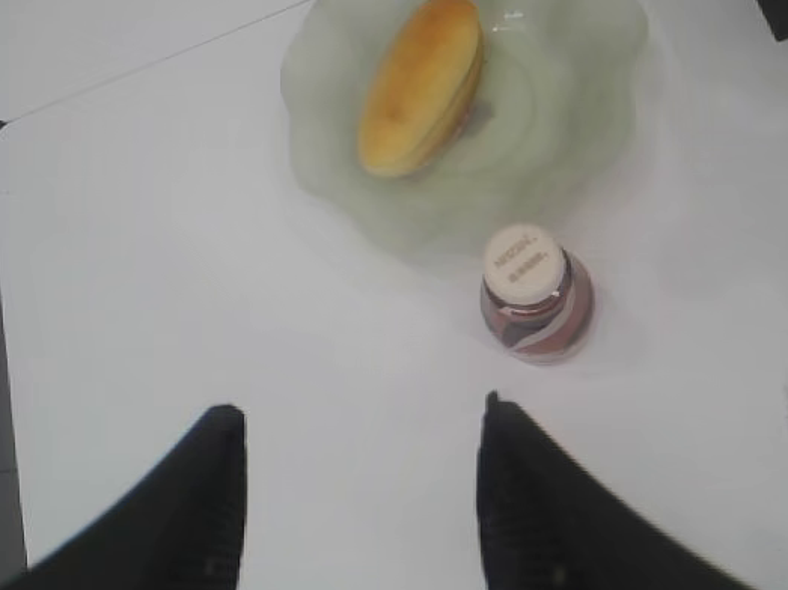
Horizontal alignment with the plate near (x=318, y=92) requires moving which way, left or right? left
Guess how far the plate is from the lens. roughly 48.2 cm
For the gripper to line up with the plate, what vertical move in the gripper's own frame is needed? up: 0.2 cm
